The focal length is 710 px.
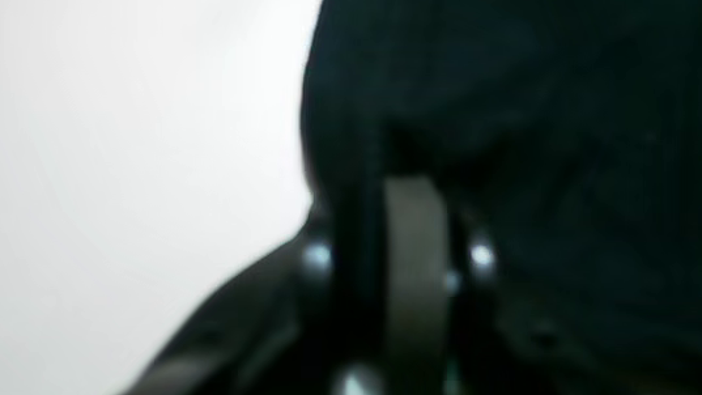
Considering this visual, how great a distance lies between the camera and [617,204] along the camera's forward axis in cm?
14.0

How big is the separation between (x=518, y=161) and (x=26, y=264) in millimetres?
92

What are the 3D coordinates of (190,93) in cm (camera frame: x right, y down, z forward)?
(-3.0, -1.9, 13.7)

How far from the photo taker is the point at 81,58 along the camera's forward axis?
140 millimetres

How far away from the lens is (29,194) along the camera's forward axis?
0.129 meters

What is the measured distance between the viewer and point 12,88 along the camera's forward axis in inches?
5.45

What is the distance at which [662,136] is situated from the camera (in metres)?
0.146

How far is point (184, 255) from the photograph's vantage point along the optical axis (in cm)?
12.4

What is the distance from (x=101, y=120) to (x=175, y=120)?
0.045 feet

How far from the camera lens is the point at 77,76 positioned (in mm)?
139

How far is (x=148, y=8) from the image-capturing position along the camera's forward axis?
0.475 ft

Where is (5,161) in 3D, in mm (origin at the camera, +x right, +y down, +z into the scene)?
(-62, -6, 132)

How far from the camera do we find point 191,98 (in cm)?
13.7

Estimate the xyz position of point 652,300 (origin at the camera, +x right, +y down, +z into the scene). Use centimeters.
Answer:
(5.9, 2.0, 13.4)
